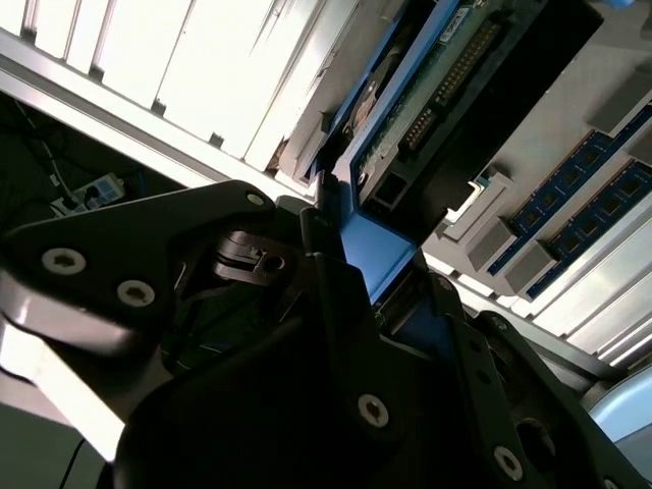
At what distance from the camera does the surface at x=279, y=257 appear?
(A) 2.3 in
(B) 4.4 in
B
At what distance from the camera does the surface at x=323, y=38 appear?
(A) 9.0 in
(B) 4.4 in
A
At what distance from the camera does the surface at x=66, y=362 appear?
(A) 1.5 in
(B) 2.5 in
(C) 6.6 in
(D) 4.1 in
B
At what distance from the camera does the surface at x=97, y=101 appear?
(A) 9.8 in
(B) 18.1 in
A
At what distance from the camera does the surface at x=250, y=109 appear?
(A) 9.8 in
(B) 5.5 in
A
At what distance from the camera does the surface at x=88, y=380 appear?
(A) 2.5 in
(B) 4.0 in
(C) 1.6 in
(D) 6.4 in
A
